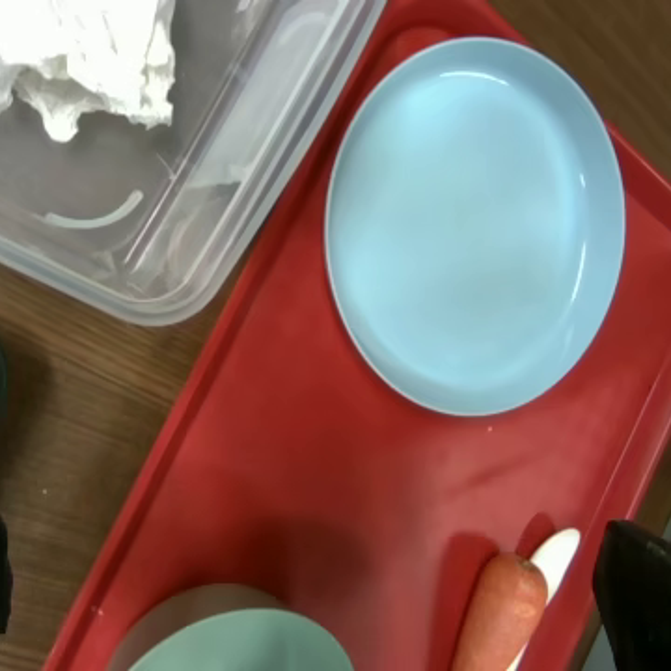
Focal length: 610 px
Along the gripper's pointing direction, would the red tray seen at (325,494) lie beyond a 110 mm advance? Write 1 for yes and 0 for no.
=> 1
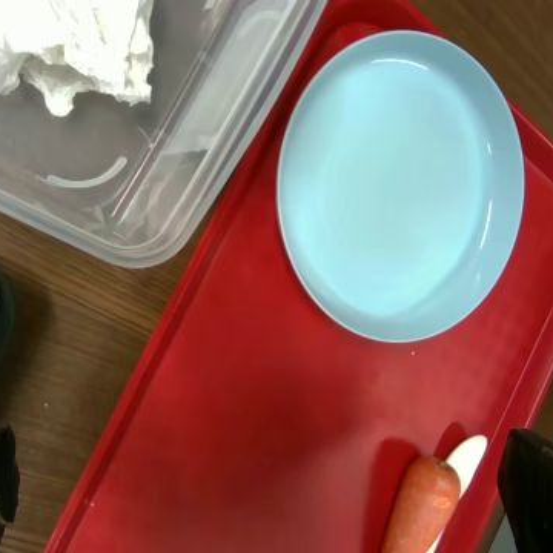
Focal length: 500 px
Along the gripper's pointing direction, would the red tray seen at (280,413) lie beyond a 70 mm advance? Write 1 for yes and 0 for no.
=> 1
